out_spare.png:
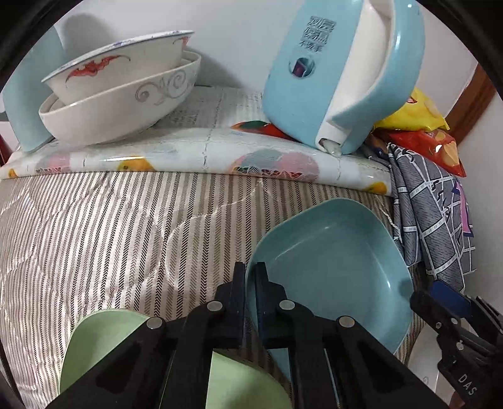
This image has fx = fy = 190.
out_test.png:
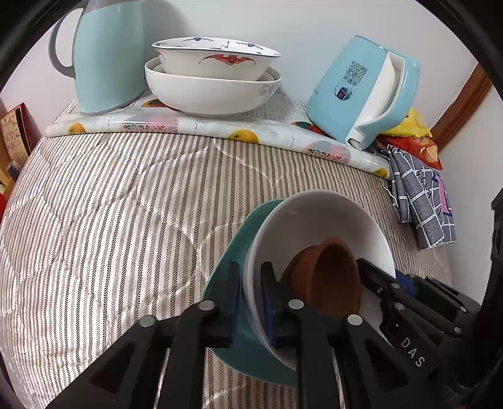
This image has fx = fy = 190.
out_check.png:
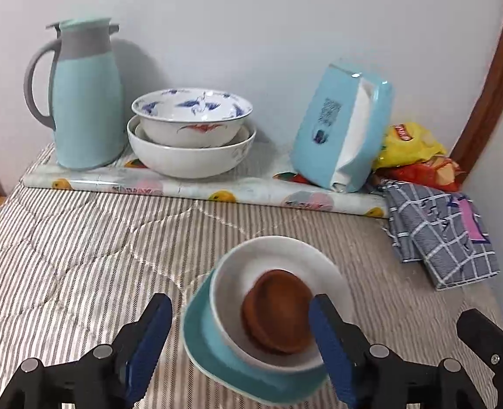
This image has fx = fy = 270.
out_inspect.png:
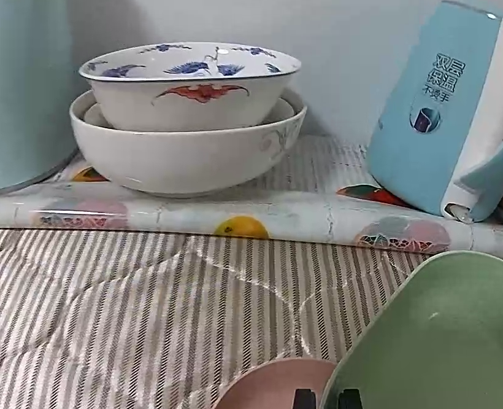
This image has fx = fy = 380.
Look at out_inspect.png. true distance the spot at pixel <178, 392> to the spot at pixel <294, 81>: 338 mm
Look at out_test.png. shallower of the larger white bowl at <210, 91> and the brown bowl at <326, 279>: the brown bowl
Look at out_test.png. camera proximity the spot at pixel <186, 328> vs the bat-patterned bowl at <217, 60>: the spot at pixel <186, 328>
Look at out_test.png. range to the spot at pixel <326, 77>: 238 mm
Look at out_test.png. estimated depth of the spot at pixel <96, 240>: 141 mm
